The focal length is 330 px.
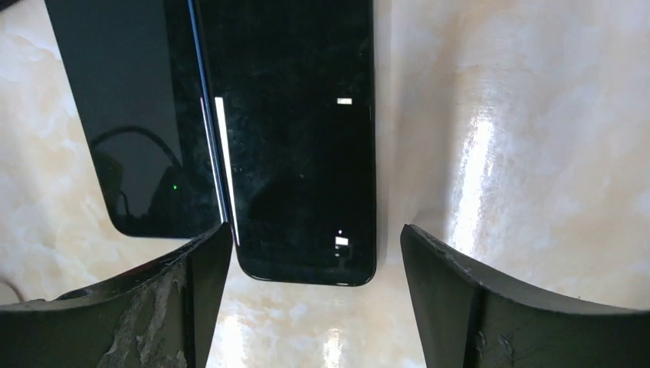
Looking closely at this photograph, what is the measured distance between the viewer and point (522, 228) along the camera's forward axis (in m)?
0.147

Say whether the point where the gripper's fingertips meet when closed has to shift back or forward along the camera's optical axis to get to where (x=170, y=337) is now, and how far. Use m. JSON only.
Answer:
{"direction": "back", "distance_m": 0.061}

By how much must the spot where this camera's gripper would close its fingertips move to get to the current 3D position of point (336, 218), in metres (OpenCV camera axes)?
(0.009, -0.005, 0.008)

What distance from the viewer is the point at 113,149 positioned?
0.544 ft

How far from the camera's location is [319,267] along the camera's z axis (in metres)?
0.167

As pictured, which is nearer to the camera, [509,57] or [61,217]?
[509,57]

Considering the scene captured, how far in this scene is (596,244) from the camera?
0.471 ft

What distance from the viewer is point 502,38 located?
0.419 feet

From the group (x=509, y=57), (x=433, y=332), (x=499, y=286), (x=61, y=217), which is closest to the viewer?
(x=499, y=286)

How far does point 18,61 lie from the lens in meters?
0.166

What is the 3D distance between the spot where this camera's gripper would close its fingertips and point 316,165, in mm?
30

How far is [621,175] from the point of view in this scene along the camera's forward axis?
0.439ft

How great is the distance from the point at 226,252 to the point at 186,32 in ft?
0.314

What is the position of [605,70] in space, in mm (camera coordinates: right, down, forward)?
(107, -44, 124)

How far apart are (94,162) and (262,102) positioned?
0.100m

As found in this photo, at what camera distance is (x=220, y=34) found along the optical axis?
13.9cm

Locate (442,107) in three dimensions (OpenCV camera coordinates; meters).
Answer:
(0.049, -0.033, 0.139)

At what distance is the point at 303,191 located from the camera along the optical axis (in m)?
0.155

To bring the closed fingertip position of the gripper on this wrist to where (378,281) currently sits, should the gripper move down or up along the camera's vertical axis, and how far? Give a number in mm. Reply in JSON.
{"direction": "down", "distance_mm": 28}

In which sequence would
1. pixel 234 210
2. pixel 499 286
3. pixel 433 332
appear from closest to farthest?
pixel 499 286
pixel 433 332
pixel 234 210

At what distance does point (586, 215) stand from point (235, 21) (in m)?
0.170

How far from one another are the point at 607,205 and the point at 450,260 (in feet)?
0.298

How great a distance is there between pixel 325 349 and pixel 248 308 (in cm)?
5.0

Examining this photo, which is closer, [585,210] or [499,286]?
[499,286]

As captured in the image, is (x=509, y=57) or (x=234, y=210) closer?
(x=509, y=57)

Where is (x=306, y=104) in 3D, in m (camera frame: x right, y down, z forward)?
(-0.008, -0.035, 0.142)

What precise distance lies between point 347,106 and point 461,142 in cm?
5.1
